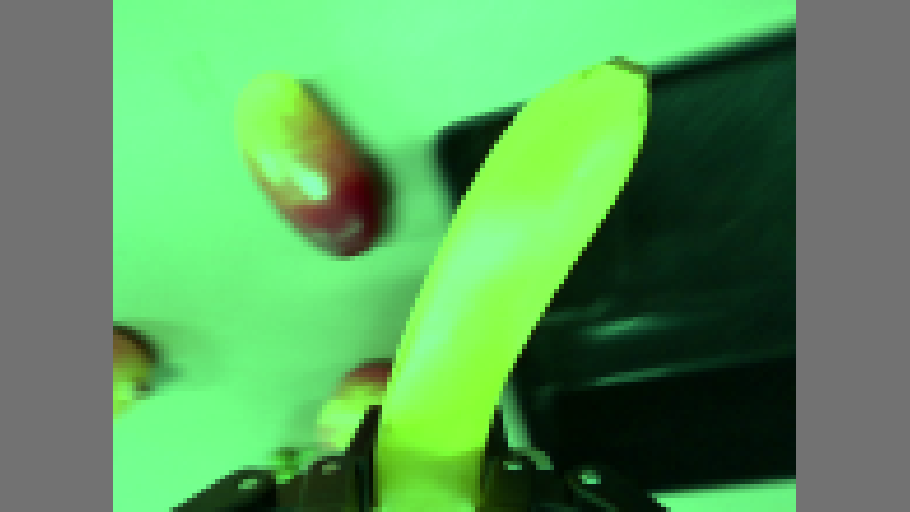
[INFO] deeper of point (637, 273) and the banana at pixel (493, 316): Point (637, 273).
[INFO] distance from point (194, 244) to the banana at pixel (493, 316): 316 millimetres.
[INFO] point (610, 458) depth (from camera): 287 millimetres.
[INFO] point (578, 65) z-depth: 262 millimetres.
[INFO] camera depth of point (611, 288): 316 millimetres.
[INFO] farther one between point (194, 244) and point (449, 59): Point (194, 244).
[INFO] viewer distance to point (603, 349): 336 millimetres.
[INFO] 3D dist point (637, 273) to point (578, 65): 146 millimetres.
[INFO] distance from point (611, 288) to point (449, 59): 192 millimetres.
